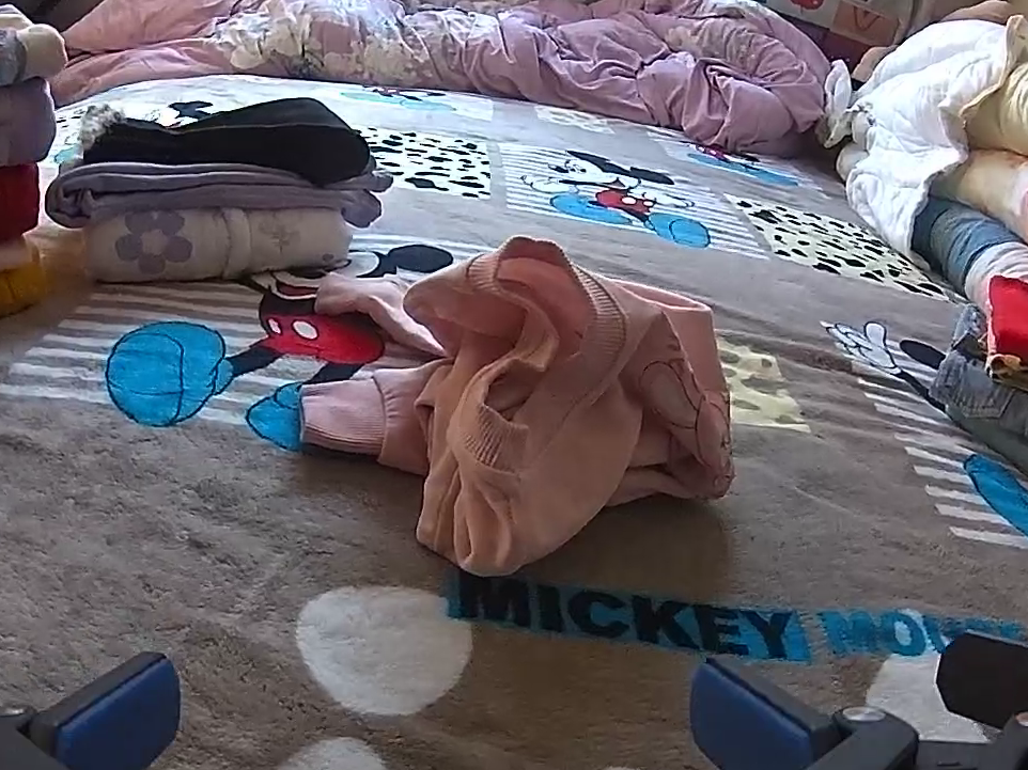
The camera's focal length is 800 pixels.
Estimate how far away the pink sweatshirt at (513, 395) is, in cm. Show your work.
True size ~ 13.2 cm
Endpoints: (466, 263), (566, 539)
Apparent size = sqrt((566 - 466)**2 + (539 - 263)**2) = 294 px
Depth = focal length * true size / apparent size = 800 * 13.2 / 294 = 35.9 cm
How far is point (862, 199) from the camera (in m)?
1.129
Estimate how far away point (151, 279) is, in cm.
56.5
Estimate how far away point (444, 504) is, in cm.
36.7
